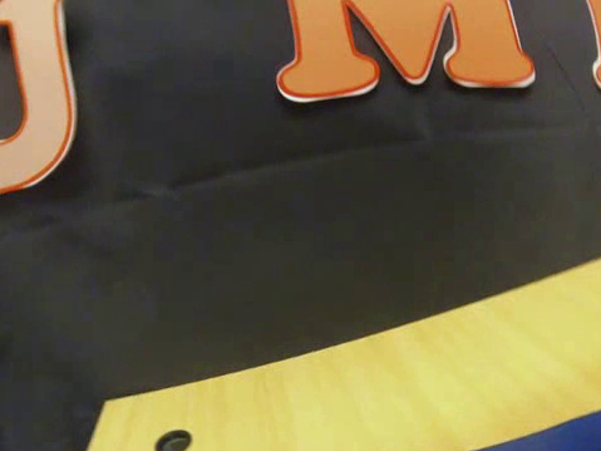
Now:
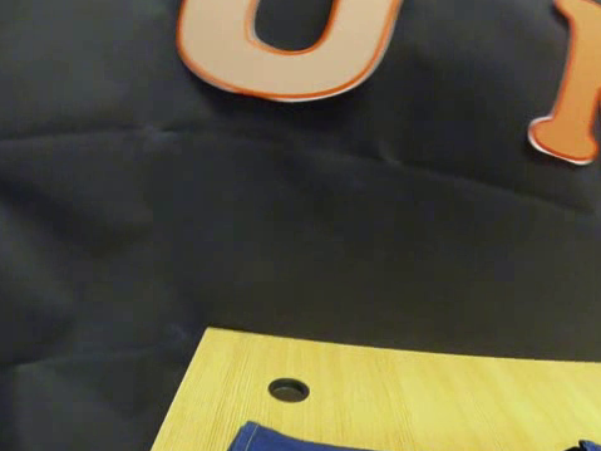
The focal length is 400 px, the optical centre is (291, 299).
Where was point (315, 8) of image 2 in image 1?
[10, 83]
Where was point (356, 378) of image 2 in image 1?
[240, 408]
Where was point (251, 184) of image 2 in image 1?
[51, 267]
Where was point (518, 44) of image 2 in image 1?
[221, 5]
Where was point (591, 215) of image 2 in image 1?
[420, 139]
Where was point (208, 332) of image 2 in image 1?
[106, 405]
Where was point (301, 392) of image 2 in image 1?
[186, 441]
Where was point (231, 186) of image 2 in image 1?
[38, 276]
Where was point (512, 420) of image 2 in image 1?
[421, 402]
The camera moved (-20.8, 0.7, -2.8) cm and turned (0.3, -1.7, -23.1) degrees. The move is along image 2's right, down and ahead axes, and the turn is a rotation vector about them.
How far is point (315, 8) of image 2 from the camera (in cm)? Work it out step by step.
In image 1: (10, 83)
Lens distortion: too large to triangulate
Depth by eye ≈ 35.5 cm
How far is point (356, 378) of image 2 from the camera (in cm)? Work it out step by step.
In image 1: (240, 408)
Lens distortion: too large to triangulate
Depth by eye ≈ 57.7 cm
